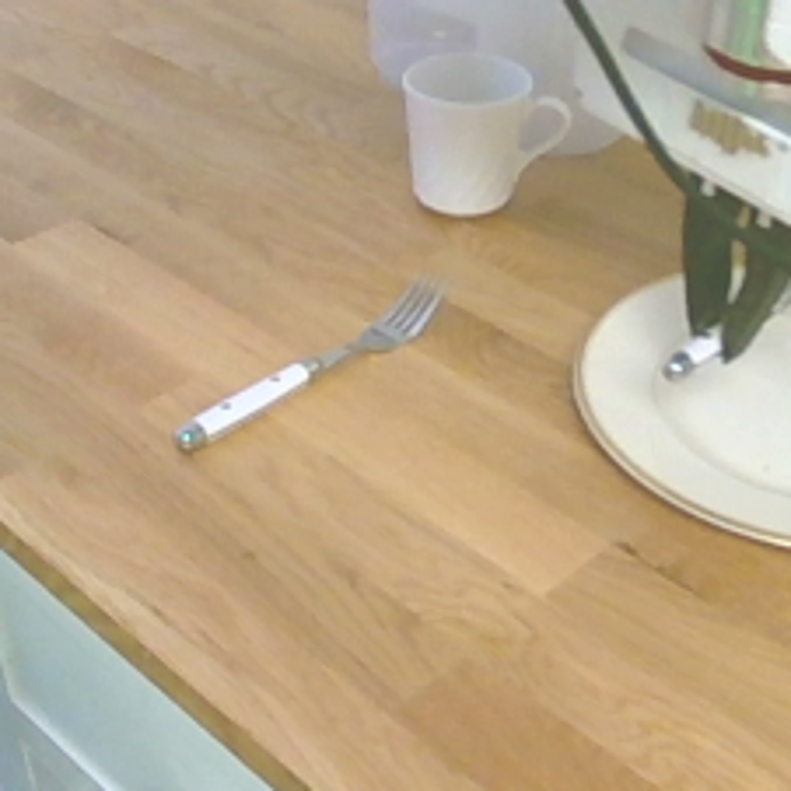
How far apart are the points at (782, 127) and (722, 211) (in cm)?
6.4
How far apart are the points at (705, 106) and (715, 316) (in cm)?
11.4
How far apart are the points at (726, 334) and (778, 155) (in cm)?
10.9
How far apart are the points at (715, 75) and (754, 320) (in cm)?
12.1
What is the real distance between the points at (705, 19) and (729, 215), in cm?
11.3
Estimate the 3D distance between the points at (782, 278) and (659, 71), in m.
0.11
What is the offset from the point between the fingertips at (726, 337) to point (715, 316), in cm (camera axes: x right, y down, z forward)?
-0.7, -0.9, -0.7
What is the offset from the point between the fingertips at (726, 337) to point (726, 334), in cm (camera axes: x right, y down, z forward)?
-0.4, 0.0, -1.8
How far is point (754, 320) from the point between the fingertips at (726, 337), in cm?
2.8
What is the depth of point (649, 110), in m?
0.61
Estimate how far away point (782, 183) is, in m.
0.56
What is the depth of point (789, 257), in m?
0.61
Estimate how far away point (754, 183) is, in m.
0.58
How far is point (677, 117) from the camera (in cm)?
59.4
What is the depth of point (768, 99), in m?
0.55
